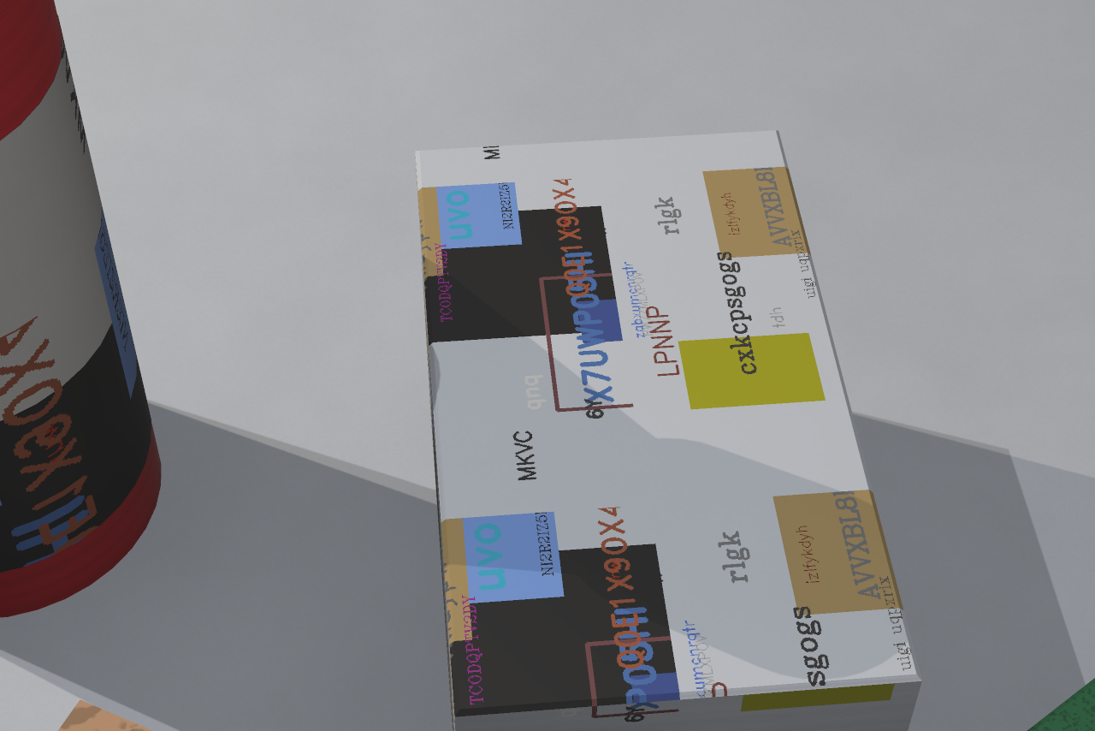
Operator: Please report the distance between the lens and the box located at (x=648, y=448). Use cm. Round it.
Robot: ~32cm.
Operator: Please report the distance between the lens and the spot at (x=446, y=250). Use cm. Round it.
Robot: ~35cm.
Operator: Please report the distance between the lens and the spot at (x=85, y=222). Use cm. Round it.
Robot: ~34cm.
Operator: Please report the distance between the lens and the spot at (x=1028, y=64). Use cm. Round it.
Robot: ~50cm.
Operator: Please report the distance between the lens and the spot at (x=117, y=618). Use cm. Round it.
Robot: ~38cm.
